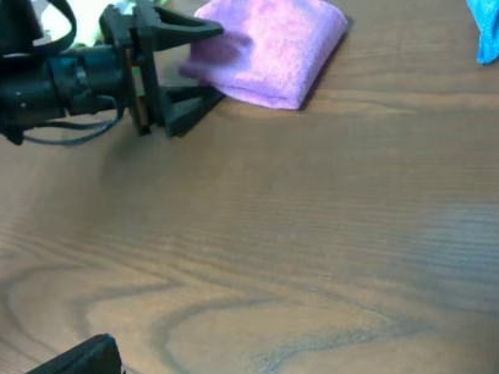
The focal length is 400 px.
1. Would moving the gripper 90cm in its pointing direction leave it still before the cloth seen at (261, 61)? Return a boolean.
false
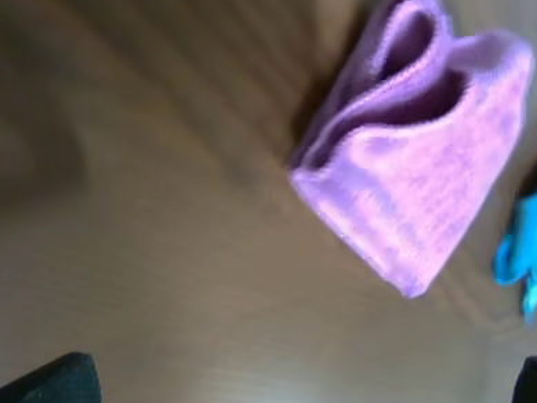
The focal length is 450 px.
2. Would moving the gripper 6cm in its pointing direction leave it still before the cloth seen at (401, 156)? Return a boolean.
true
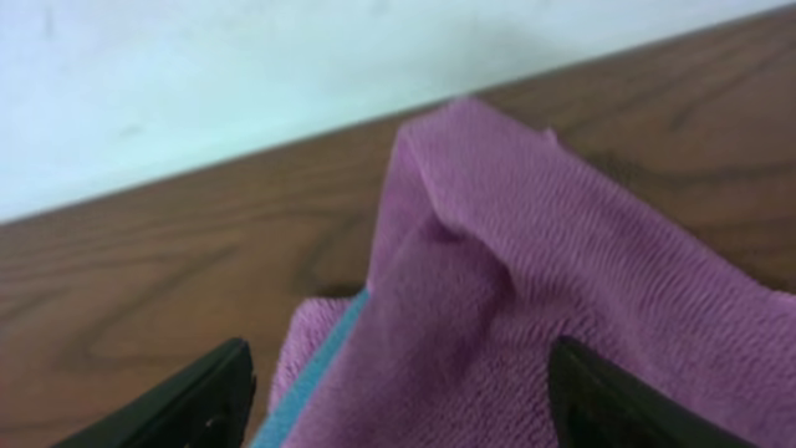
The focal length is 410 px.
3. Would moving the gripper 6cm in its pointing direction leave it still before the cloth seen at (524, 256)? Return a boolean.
false
